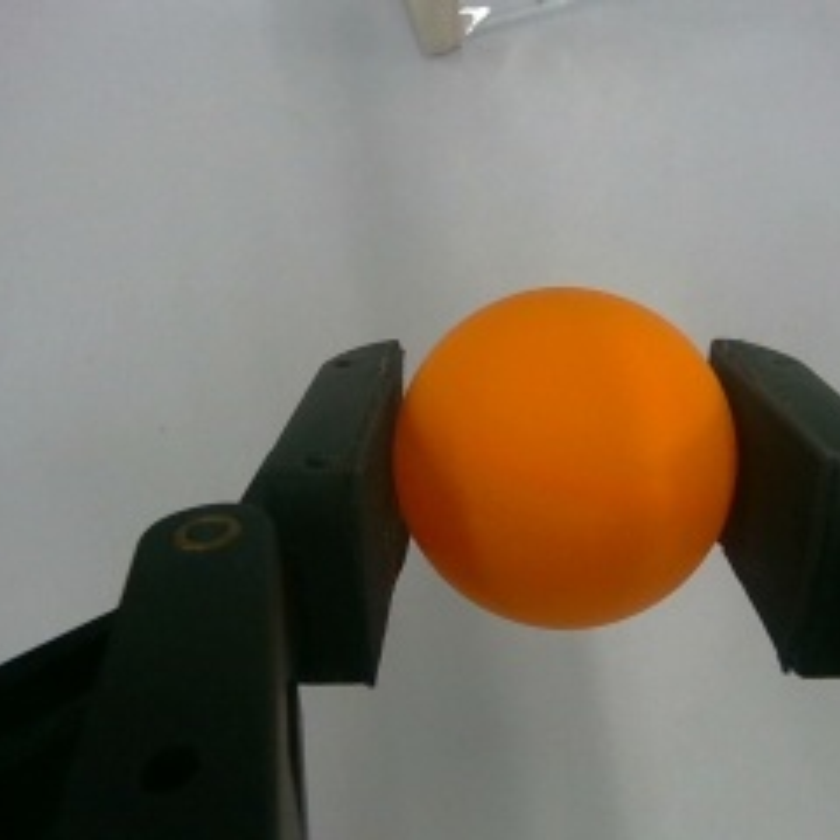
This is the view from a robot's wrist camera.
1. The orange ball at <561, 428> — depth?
8.9 centimetres, roughly.
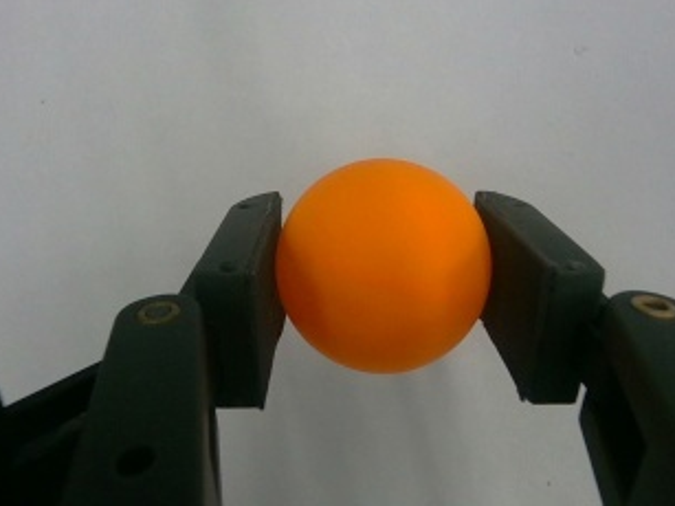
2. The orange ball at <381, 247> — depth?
8.8 centimetres, roughly.
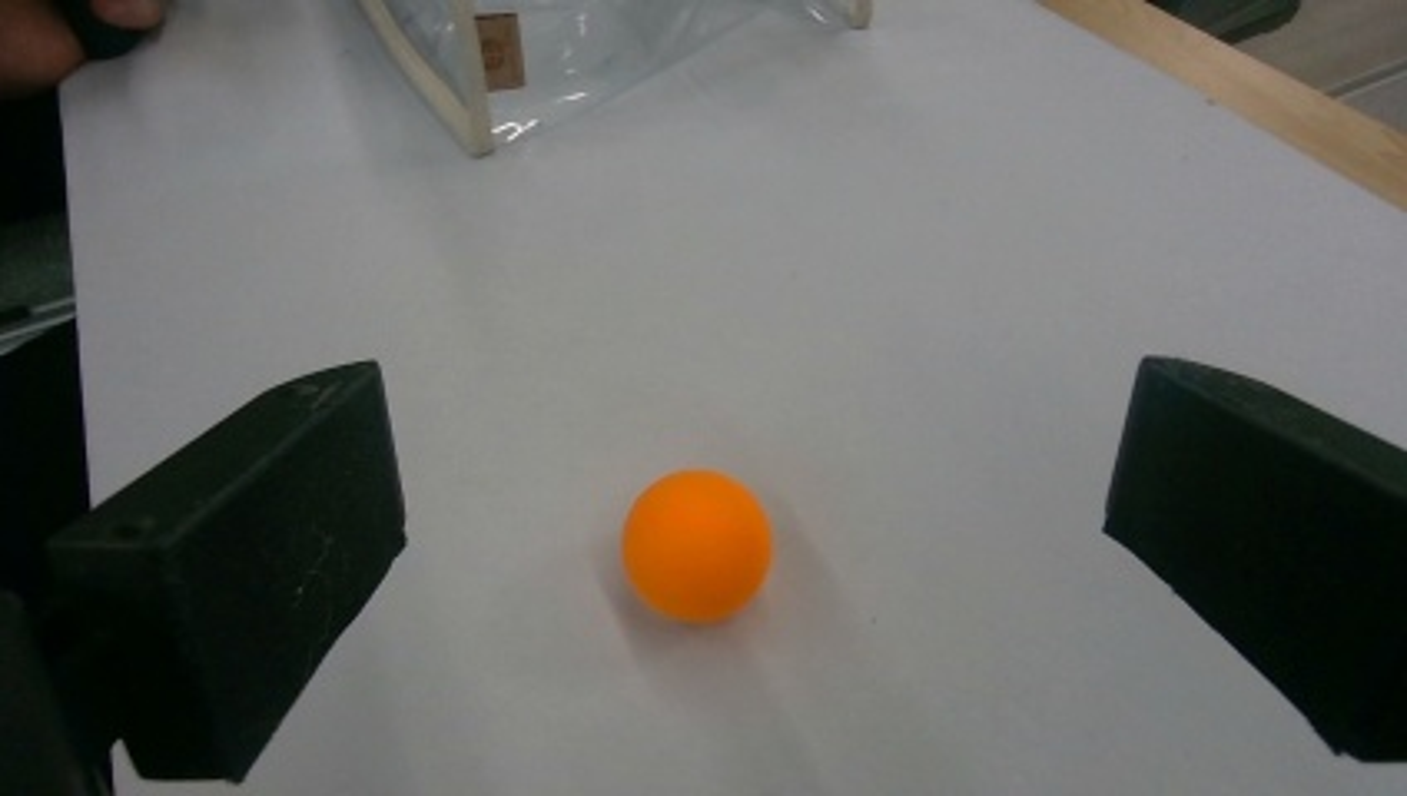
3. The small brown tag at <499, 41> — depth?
29.5 centimetres, roughly.
